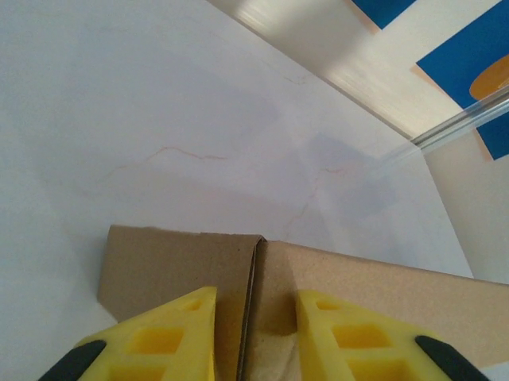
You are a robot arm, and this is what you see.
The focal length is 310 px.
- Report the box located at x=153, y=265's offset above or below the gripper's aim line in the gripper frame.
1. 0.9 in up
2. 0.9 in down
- 2. 0.9 in down
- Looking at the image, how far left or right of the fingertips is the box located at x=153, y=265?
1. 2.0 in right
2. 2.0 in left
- 2. 2.0 in left
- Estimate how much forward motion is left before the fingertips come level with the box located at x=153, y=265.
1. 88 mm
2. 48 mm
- 2. 48 mm
